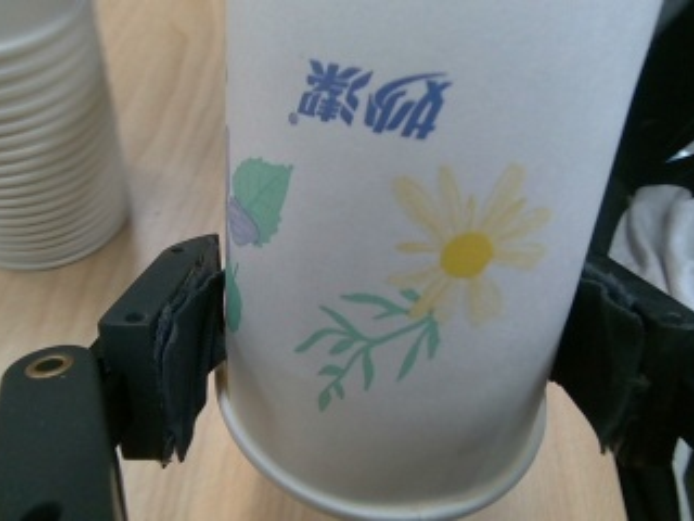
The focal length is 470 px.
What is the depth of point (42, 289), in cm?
19.1
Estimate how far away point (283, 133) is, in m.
0.062
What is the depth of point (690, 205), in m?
0.285
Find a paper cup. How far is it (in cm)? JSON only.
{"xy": [428, 113], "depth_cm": 5.6}
